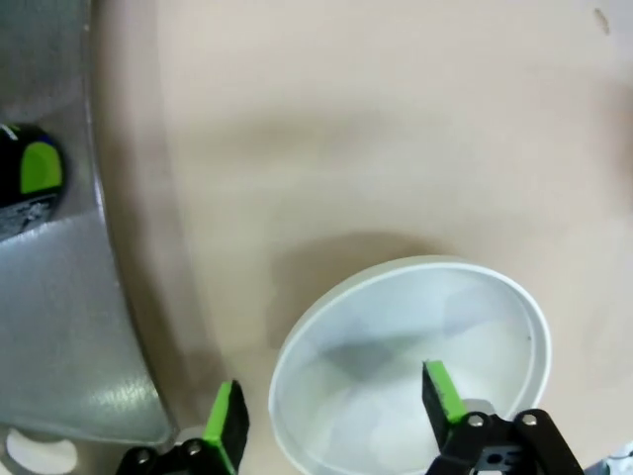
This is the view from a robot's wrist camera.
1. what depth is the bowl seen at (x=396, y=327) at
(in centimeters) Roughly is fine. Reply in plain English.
About 16 cm.
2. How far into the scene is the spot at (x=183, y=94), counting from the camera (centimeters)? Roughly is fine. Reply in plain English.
Estimated at 13 cm.
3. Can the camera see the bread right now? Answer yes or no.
no
